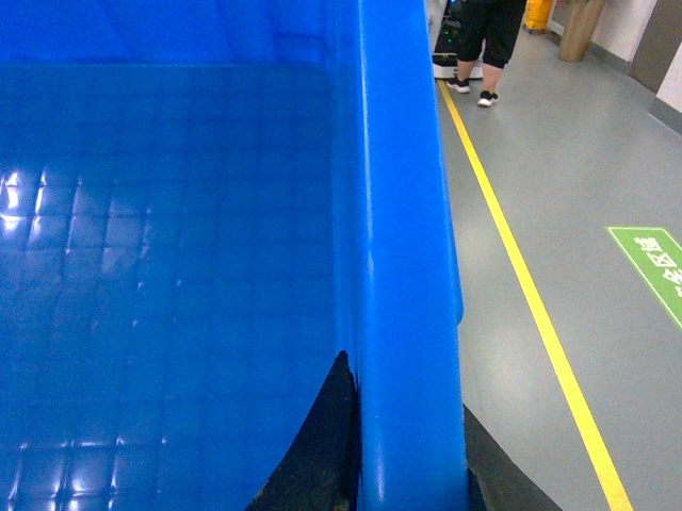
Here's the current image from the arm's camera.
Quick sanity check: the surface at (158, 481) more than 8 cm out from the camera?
yes
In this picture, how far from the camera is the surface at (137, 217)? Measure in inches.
9.7 in
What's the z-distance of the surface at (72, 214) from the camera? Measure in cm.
24.6 cm
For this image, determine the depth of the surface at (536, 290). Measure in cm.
161.8 cm
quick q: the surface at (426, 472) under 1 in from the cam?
no
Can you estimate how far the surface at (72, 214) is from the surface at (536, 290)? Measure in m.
1.630 m
